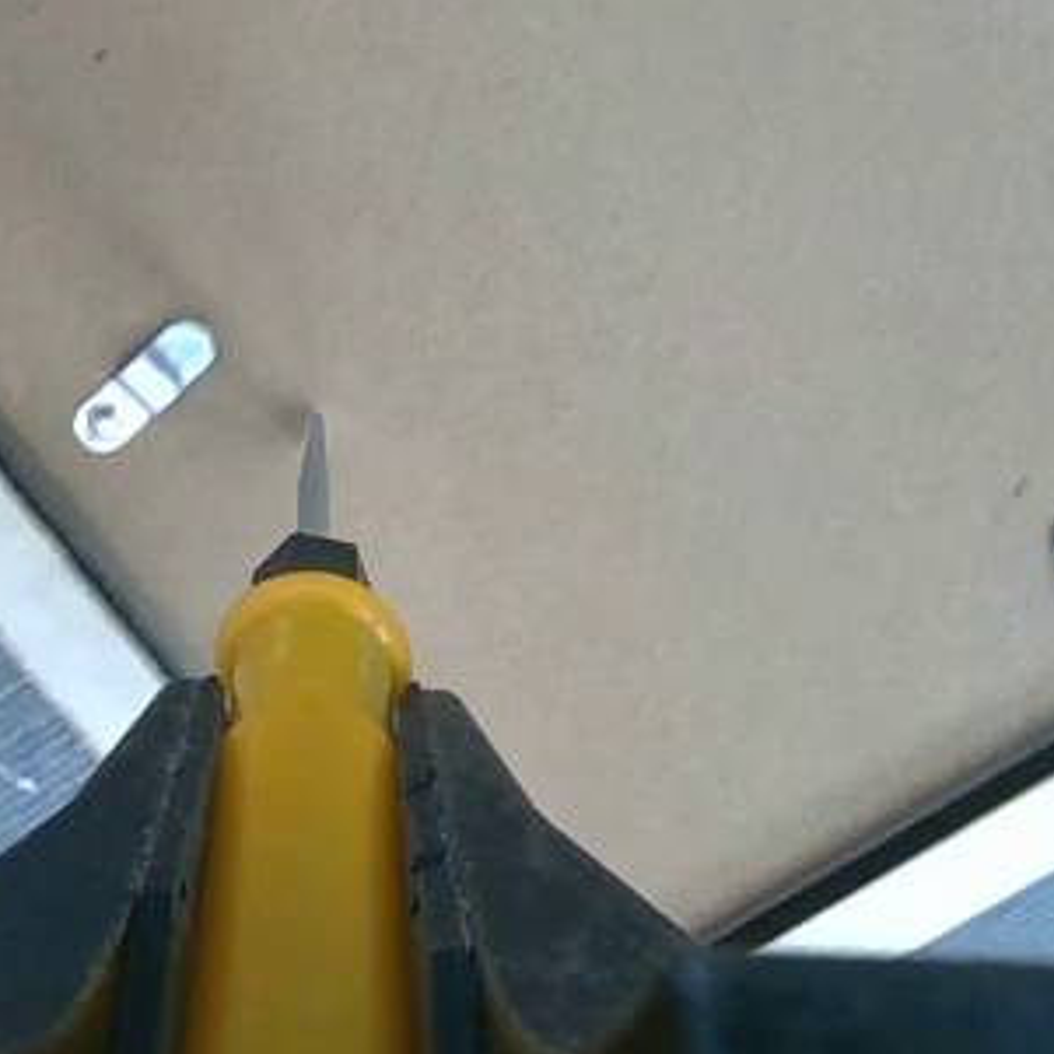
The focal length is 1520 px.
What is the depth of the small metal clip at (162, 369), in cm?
22.2
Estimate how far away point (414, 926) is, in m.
0.103
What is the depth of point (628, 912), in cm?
8.9
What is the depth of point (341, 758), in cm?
12.2
